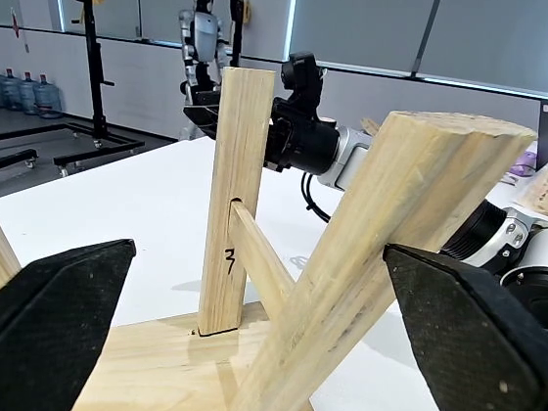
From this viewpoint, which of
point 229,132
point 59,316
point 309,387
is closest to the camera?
point 59,316

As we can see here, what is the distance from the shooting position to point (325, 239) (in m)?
0.109

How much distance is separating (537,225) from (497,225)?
4.9 cm

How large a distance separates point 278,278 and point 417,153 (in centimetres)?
10.3

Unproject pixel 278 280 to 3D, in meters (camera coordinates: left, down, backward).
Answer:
(-0.002, 0.042, -0.162)

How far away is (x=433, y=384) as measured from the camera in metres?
0.071

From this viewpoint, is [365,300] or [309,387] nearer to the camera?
[365,300]

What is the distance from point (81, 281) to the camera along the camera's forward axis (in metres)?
0.071

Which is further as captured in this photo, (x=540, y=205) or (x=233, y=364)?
(x=540, y=205)

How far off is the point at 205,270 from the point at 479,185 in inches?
8.11

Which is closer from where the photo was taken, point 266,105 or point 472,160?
point 472,160

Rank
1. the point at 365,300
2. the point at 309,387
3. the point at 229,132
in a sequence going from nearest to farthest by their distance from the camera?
the point at 365,300 → the point at 309,387 → the point at 229,132

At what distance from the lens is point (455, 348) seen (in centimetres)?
6.4

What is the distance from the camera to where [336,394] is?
247 millimetres

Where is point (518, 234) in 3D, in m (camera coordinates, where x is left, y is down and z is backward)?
(-0.208, 0.025, -0.258)

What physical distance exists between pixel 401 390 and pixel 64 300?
29.0cm

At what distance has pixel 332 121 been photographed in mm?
295

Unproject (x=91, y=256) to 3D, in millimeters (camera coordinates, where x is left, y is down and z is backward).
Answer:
(48, 14, -76)

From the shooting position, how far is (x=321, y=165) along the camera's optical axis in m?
0.294

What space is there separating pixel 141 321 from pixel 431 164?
29.7 cm

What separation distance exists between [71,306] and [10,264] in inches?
5.87

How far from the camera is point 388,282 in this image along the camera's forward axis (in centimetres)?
11.2

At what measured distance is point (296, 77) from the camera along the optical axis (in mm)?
257
